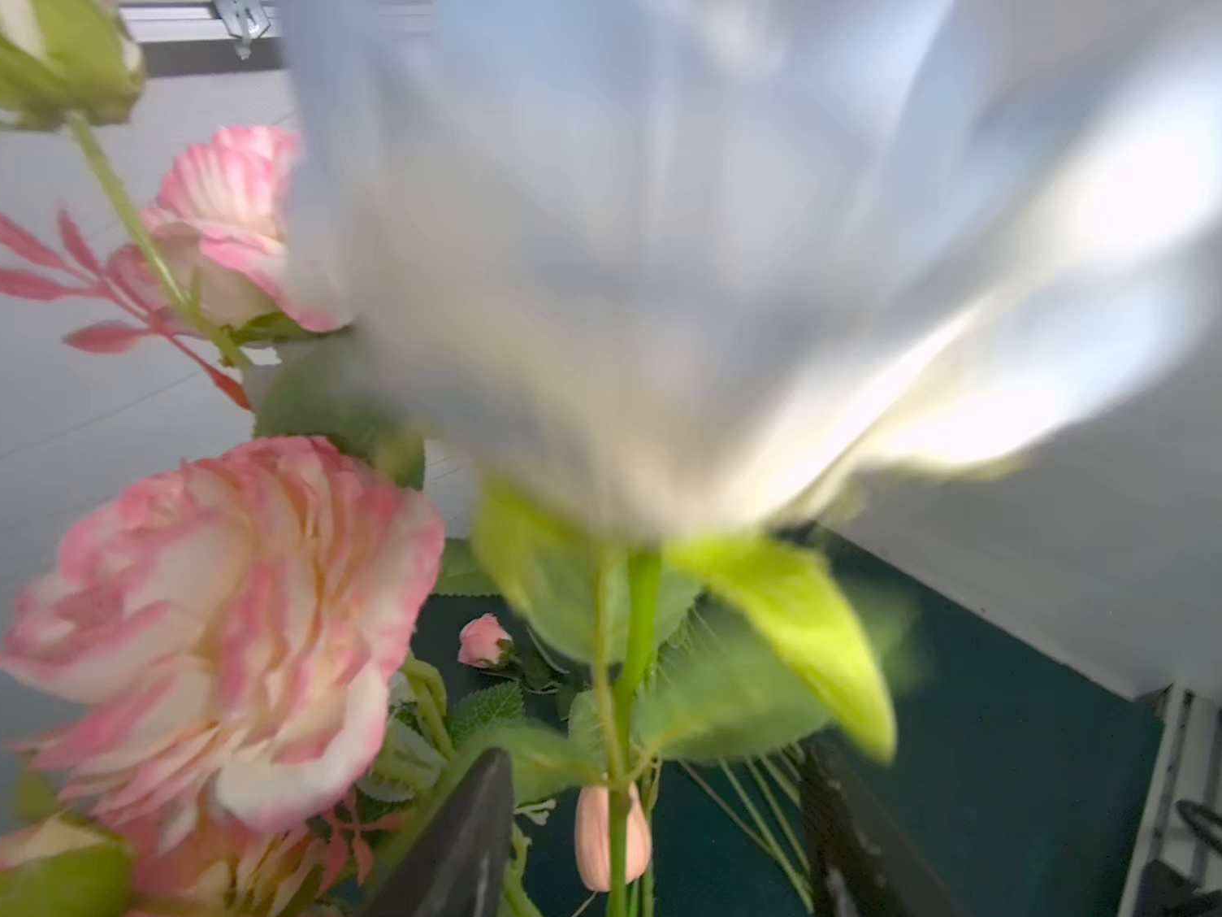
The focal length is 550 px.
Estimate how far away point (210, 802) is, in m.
0.10
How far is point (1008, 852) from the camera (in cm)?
48.9
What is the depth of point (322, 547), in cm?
10.4
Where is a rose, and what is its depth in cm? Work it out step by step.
Location: (223, 611)
Opposite edges: (60, 545), (384, 725)
Size in the image = sqrt((384 - 60)^2 + (725 - 545)^2) = 371 px
True size: about 6.9 cm
Distance from the camera = focal length * true size / size in the image = 550 * 6.9 / 371 = 10.2 cm
